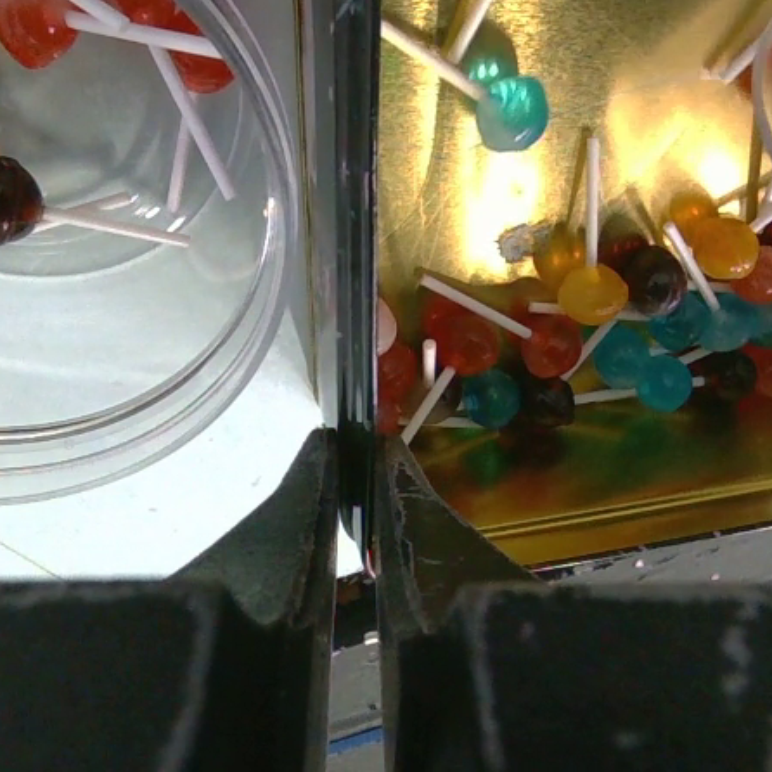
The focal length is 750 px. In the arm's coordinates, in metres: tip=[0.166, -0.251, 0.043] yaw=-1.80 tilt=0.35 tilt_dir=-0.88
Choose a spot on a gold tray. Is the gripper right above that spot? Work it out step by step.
Gold tray: at (617, 23)
Going straight down, the gripper lands at: (325, 342)
Gap right in the picture ≈ 0.060 m
Gap up in the picture ≈ 0.070 m
Picture right, in the arm's axes = (cos(yaw), sin(yaw)) = (cos(-1.80), sin(-1.80)) = (-0.227, -0.974)
Picture up, in the arm's axes = (-sin(yaw), cos(yaw)) = (0.974, -0.227)
Move = gap right × picture right + gap up × picture up = 0.060 × (-0.227, -0.974) + 0.070 × (0.974, -0.227) = (0.055, -0.074) m
Goal = tip + move = (0.166, -0.251) + (0.055, -0.074) = (0.221, -0.325) m
Distance to move = √(0.055² + (-0.074)²) = 0.092 m
Lined up (within 0.02 m)? 0.092 ≥ 0.02, so no
